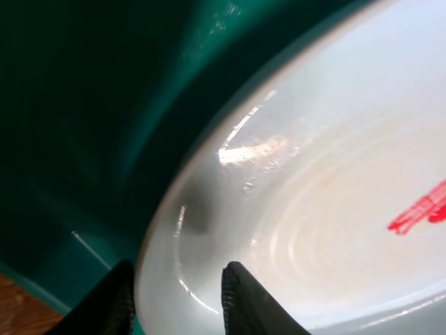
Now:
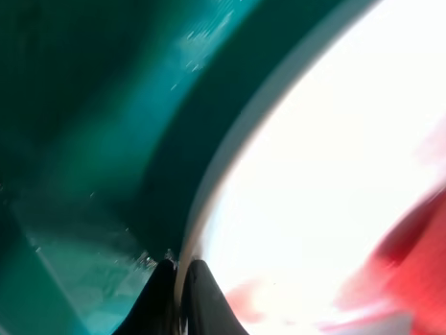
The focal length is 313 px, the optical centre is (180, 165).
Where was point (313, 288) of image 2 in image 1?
[353, 239]
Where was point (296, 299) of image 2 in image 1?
[337, 252]
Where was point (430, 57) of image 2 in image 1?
out of view
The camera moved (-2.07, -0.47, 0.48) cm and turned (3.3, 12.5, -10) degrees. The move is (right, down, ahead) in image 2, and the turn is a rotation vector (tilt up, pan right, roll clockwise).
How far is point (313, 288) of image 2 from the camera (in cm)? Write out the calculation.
Same point in image 1: (353, 239)
Lens distortion: small
With the camera's turn undone = (353, 239) rotated by (-3.3, -12.5, 10) degrees = (259, 273)
Parallax in x = 259 - 313 = -54 px
Pixels from centre = 259 - 180 = 79 px
Depth = (focal length × move right - pixels from centre × move ahead) / parallax = (313 × (-2.07) - 79 × 0.48) / (-54) = (-647.91 - 37.92) / (-54) = -685.83 / (-54) = 12.7 cm
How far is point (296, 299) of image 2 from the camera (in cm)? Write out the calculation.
Same point in image 1: (337, 252)
Lens distortion: small
With the camera's turn undone = (337, 252) rotated by (-3.3, -12.5, 10) degrees = (244, 283)
Parallax in x = 244 - 296 = -52 px
Pixels from centre = 244 - 180 = 64 px
Depth = (focal length × move right - pixels from centre × move ahead) / parallax = (313 × (-2.07) - 64 × 0.48) / (-52) = (-647.91 - 30.72) / (-52) = -678.63 / (-52) = 13.1 cm
